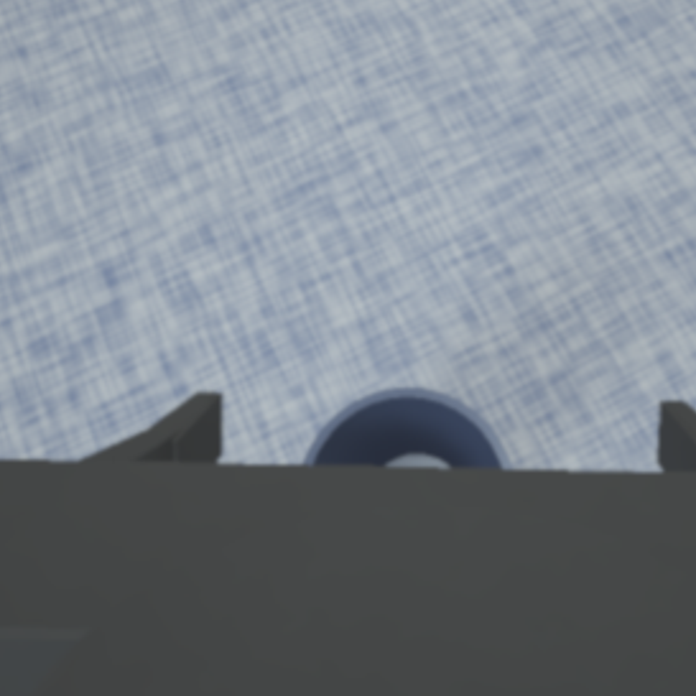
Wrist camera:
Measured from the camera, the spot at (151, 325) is 35.4 centimetres away.
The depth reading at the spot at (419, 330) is 33.9 centimetres.
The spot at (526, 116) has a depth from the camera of 35.6 centimetres.
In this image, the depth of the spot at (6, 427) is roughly 35.2 centimetres.
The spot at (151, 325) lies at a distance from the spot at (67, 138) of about 10.3 centimetres.
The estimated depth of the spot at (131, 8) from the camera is 39.5 centimetres.
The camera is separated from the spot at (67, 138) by 38.1 centimetres.
